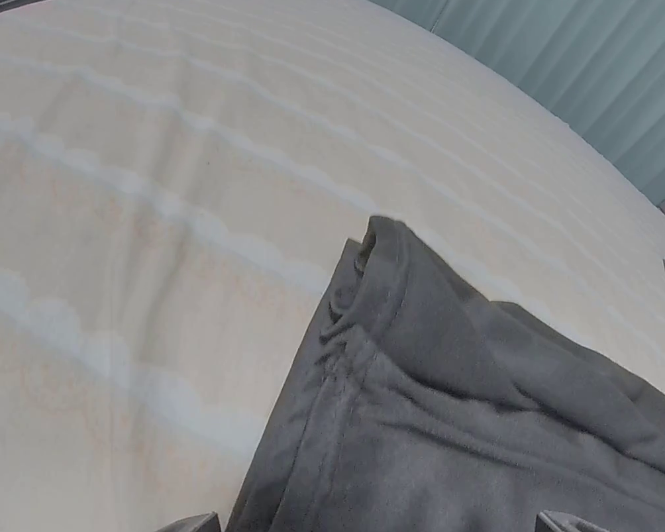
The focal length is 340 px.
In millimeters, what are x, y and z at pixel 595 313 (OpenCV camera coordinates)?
(226, 30, 246)

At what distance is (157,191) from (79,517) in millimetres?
144

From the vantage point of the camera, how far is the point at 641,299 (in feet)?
1.050

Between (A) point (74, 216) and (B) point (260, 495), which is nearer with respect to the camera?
(B) point (260, 495)

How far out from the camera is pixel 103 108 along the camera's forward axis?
202 mm

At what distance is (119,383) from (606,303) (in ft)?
1.212

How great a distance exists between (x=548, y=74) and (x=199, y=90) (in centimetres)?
152.0

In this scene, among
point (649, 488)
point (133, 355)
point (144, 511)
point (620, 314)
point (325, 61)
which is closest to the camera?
point (144, 511)

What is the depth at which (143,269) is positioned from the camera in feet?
0.447

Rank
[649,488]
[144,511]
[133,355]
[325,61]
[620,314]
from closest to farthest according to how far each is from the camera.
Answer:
[144,511] → [133,355] → [649,488] → [620,314] → [325,61]

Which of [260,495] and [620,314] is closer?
[260,495]

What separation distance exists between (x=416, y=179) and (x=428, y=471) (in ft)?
0.696

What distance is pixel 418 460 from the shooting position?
0.112 meters

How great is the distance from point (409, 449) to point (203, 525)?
0.253ft

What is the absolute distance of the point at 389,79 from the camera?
1.387 feet

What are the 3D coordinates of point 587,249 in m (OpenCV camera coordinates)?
(0.280, -0.033, 0.328)

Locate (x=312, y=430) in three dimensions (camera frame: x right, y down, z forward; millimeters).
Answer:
(-8, 56, 111)

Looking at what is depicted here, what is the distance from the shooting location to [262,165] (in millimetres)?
209

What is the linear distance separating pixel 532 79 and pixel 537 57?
94 millimetres

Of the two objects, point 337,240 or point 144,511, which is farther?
point 337,240

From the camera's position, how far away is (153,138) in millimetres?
195

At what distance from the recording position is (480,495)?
0.352ft

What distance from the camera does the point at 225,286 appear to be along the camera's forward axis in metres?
0.144
